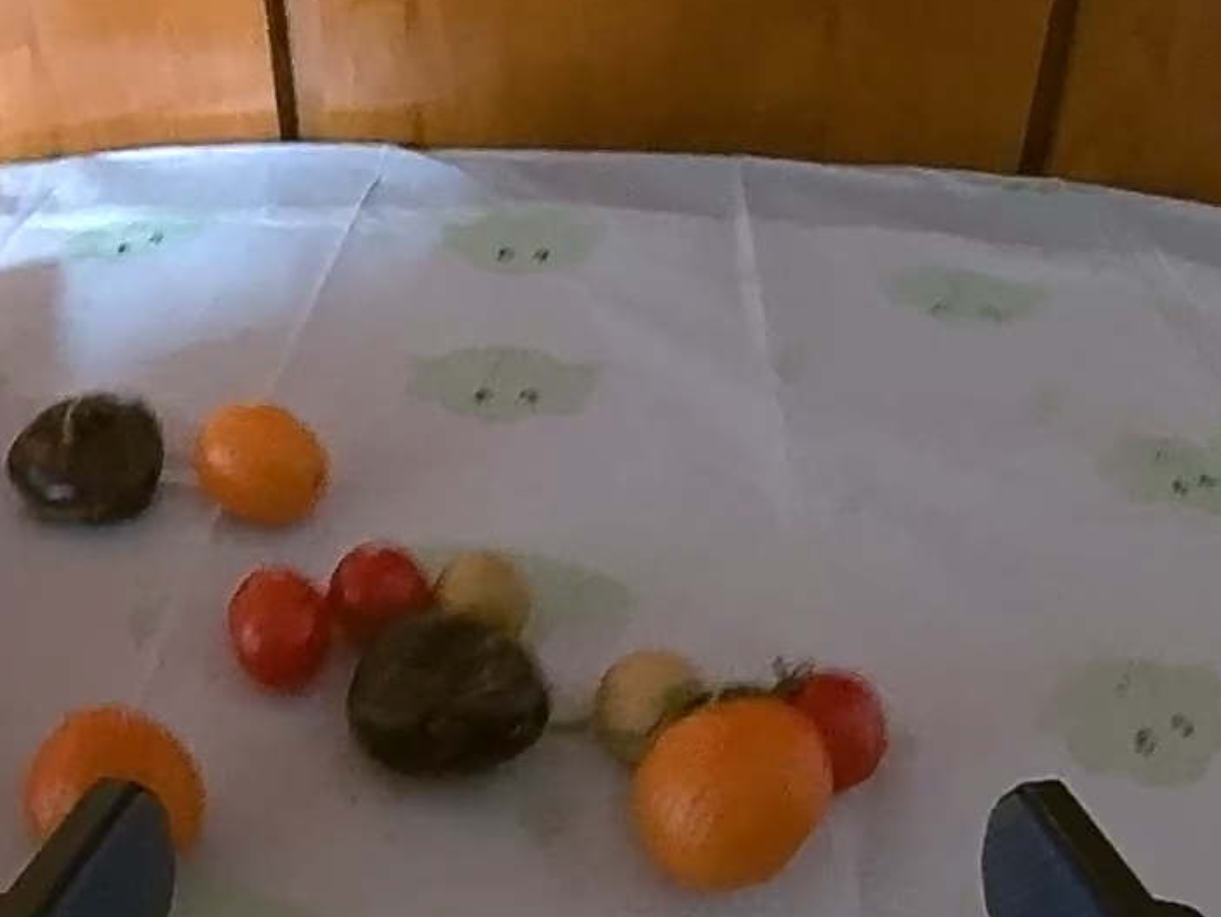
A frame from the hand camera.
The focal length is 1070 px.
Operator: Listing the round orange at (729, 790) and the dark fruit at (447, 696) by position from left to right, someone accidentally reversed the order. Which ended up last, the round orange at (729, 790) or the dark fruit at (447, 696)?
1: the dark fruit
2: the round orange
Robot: 1
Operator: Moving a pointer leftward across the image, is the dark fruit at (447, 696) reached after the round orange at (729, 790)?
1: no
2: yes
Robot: 2
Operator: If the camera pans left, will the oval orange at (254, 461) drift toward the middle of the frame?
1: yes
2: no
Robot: 1
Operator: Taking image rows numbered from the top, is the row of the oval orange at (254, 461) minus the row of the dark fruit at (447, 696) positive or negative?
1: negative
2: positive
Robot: 1
